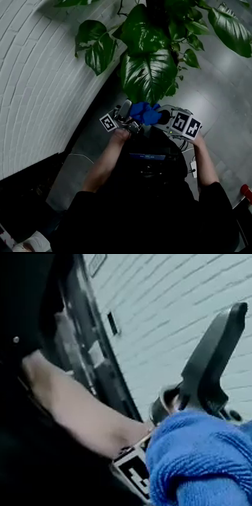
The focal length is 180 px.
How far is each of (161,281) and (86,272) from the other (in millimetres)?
830

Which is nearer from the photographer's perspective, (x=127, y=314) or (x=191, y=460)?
(x=191, y=460)

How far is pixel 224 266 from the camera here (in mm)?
576

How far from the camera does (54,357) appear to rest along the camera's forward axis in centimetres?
328.1

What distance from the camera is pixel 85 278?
1451 millimetres

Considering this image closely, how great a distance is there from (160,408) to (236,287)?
646 millimetres

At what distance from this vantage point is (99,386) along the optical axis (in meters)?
2.41

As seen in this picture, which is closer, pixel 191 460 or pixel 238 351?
pixel 191 460

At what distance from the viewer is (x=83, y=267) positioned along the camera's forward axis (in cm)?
144.9

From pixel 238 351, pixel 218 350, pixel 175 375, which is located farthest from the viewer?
pixel 175 375

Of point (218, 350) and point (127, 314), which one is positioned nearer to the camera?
point (218, 350)

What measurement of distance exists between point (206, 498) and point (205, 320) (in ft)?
2.60

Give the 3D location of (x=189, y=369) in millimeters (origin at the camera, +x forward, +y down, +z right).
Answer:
(153, -10, 55)

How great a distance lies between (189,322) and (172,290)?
182mm

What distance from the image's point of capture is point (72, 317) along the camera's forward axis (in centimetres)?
227.7

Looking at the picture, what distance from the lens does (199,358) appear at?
141 millimetres

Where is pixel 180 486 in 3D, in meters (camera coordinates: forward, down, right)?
(0.066, 0.045, 0.020)

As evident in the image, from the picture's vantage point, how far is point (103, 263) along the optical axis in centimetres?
123.4

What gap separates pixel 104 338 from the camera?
1445 millimetres

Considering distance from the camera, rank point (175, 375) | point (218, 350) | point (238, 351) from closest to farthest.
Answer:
point (218, 350) < point (238, 351) < point (175, 375)

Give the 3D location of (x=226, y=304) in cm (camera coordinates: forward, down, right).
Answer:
(61.5, -31.6, 36.4)

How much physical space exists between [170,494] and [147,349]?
1070 mm

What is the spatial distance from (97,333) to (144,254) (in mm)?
694
